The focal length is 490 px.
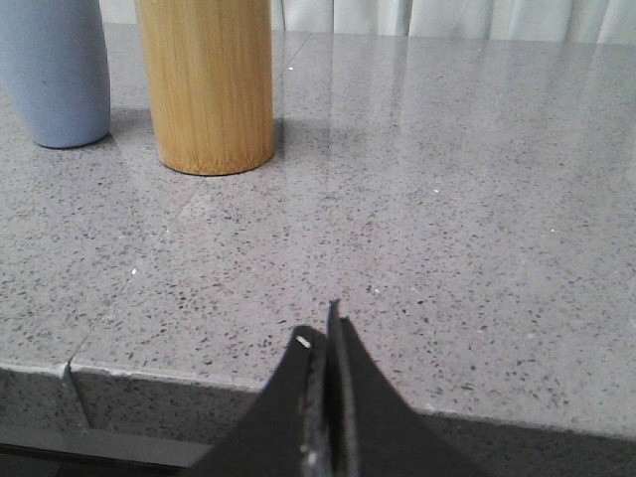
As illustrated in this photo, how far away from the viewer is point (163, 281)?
22.8 cm

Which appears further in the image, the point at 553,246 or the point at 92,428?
the point at 553,246

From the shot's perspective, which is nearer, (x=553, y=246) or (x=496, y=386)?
(x=496, y=386)

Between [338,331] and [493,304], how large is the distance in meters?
0.135

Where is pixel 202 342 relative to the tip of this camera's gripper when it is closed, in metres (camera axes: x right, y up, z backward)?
(-0.048, -0.014, -0.080)

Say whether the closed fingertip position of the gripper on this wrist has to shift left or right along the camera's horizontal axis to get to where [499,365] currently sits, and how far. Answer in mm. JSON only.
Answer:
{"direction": "right", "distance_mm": 68}

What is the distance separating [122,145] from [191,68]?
110mm

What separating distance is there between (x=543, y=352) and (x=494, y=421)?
42 mm

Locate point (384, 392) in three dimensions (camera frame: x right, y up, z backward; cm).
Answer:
(1.2, -2.8, -8.2)

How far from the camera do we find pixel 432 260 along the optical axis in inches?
9.66

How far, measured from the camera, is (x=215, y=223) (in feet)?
0.895

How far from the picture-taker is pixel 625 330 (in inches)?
8.08

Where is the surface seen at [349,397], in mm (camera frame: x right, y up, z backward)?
(6, -28, -81)

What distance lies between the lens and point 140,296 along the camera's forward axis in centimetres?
22.0

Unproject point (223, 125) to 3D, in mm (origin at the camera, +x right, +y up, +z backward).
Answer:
(-57, 63, -304)

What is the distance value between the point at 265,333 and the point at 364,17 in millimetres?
618

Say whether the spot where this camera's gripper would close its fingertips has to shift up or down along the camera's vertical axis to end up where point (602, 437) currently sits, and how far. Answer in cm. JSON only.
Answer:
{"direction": "down", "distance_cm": 3.9}

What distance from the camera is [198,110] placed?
29.7 centimetres

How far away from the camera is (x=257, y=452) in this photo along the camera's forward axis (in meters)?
0.066

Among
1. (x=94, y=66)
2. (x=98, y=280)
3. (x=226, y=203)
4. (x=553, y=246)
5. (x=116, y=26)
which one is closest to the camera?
(x=98, y=280)

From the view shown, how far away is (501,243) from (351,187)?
0.098 meters

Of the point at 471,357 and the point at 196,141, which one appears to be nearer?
the point at 471,357

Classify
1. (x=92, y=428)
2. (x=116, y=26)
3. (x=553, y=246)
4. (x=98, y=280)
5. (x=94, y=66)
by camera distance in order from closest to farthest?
(x=92, y=428), (x=98, y=280), (x=553, y=246), (x=94, y=66), (x=116, y=26)

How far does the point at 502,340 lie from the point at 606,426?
4.5 centimetres

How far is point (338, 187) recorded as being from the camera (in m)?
0.312

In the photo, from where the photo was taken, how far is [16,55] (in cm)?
30.8

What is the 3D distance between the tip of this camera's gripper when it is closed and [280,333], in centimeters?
8.7
